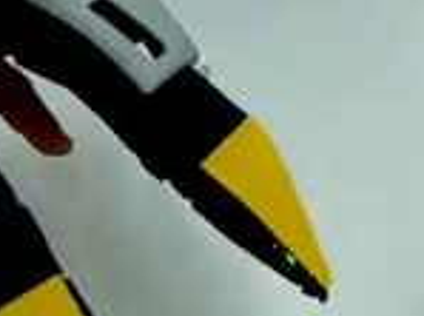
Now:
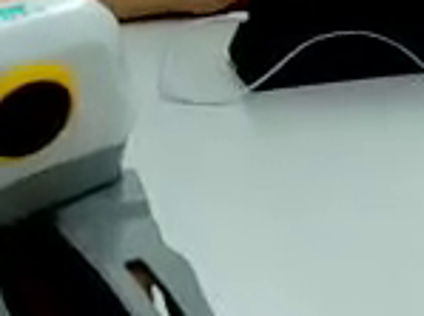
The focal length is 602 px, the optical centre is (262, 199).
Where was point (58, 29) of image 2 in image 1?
moved
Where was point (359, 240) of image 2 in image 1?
[348, 61]
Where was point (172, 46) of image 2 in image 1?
out of view
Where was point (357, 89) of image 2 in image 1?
out of view
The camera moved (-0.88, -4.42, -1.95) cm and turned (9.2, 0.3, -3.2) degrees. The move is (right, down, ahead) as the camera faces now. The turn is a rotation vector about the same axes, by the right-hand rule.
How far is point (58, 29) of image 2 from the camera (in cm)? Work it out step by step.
Match in image 1: it moved, so can't triangulate
Estimated depth ≈ 12.9 cm
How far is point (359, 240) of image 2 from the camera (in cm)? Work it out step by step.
Match in image 1: (348, 61)
Lens distortion: too large to triangulate
Estimated depth ≈ 34.4 cm
